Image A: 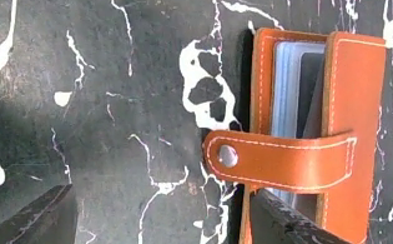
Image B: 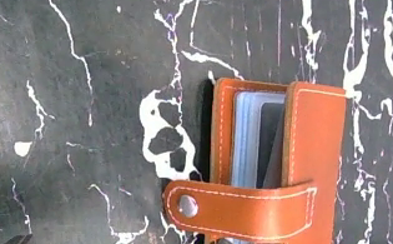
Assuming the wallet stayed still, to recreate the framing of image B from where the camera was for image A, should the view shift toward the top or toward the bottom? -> Toward the top.
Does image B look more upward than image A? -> Yes.
